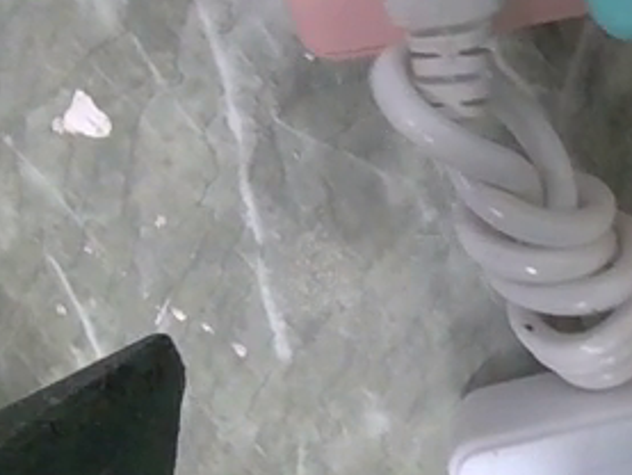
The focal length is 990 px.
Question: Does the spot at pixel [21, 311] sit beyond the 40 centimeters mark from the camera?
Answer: Nope.

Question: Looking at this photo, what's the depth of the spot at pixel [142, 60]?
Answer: 22.2 centimeters.

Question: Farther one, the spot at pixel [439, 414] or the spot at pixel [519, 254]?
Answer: The spot at pixel [439, 414].

